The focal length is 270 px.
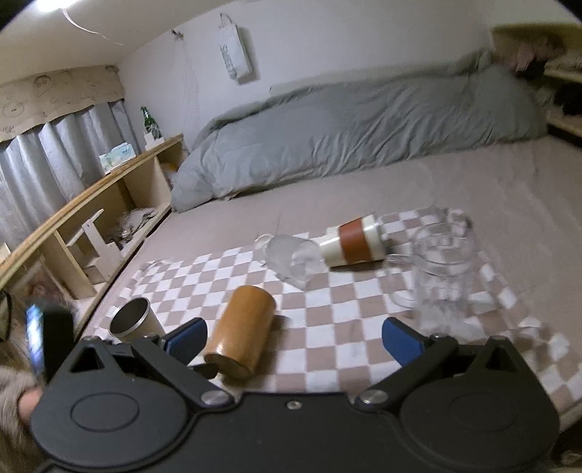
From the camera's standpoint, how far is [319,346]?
34.1cm

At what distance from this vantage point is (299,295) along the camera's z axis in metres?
0.429

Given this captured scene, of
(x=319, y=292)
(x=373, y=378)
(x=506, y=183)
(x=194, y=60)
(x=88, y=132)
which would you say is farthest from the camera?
(x=194, y=60)

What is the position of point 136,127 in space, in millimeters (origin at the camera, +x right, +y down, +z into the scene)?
(-962, -748, 1298)

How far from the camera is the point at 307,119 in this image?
3.467 feet

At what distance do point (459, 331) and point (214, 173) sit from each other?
41.17 inches

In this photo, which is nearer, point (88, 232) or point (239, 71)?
point (88, 232)

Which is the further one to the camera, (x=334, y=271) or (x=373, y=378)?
(x=334, y=271)

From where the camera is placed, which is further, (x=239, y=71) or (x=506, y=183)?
(x=239, y=71)

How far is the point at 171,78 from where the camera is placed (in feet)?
3.766

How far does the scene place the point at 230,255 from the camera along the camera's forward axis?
59.0 cm

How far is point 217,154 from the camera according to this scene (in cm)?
107.4

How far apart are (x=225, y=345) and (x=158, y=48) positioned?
159.7cm

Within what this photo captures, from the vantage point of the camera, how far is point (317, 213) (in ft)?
2.656

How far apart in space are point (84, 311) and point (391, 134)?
1.264 metres

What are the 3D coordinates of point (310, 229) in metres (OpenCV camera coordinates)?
(0.038, -0.061, 0.745)

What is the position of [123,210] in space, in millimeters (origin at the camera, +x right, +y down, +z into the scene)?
(-860, -205, 1138)

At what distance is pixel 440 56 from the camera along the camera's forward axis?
39.89 inches

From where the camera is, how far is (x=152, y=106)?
1.233 m

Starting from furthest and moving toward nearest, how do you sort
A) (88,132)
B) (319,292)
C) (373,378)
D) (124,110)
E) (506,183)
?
(124,110) → (88,132) → (506,183) → (319,292) → (373,378)

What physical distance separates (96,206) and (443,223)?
4.182ft

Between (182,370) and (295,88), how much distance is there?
140.1 cm

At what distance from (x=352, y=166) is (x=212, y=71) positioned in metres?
0.912
